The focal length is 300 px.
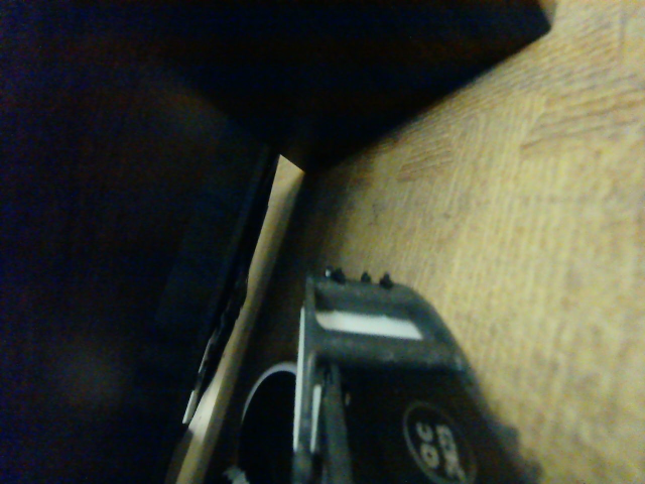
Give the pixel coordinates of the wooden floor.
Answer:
(524, 202)

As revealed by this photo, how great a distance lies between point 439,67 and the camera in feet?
0.374

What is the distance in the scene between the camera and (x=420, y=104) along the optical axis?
0.137 m

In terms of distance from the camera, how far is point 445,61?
0.362ft

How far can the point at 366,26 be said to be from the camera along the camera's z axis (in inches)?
4.42

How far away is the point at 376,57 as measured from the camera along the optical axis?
12.4 cm

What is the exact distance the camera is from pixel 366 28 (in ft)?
0.370

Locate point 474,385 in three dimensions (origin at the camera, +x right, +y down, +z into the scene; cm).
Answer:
(3.9, 3.9, 6.5)

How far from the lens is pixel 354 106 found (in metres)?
0.160

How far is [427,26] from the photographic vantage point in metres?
0.101

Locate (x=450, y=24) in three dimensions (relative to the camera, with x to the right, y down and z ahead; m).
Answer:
(0.050, -0.065, 0.097)
